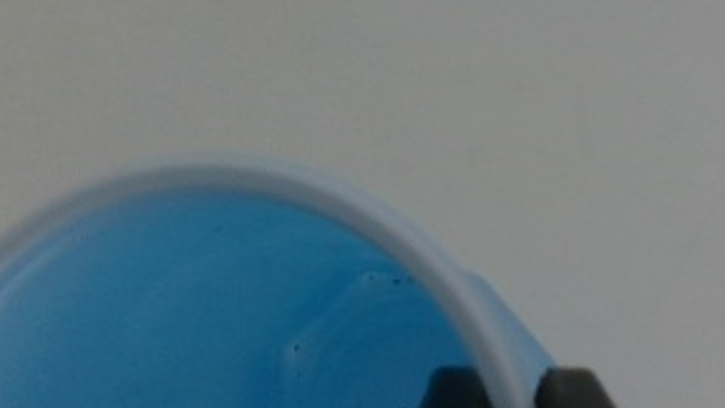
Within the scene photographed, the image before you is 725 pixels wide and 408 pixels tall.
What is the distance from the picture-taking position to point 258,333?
194mm

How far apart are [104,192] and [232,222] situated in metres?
0.136

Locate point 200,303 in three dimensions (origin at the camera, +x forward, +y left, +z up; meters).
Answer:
(0.182, 0.025, -0.015)

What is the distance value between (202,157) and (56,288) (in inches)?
6.14

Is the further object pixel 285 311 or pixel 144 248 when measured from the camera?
pixel 285 311

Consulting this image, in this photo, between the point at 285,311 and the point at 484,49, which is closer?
the point at 285,311

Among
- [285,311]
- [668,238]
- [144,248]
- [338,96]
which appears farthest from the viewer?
[338,96]

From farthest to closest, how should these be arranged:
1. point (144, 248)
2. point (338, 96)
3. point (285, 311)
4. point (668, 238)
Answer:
point (338, 96) > point (668, 238) > point (285, 311) > point (144, 248)

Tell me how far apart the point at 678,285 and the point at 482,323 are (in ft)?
0.168

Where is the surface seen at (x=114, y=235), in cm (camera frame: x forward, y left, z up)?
(17.0, 3.6, -0.4)

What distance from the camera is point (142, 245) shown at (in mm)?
172

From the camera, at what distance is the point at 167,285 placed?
0.176m

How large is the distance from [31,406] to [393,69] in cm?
17.6

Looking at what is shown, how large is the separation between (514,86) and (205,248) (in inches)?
5.59

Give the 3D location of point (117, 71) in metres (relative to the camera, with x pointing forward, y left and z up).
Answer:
(0.310, 0.065, 0.035)

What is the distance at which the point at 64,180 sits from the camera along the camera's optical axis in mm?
309

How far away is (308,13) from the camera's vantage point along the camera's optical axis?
31.7 cm

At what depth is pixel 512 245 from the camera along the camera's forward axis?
0.979 ft

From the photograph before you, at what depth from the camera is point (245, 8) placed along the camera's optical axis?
1.050 feet

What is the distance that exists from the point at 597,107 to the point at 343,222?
74mm

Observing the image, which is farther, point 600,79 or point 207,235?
point 600,79

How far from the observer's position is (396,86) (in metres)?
0.311

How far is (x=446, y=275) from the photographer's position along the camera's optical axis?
0.980 feet
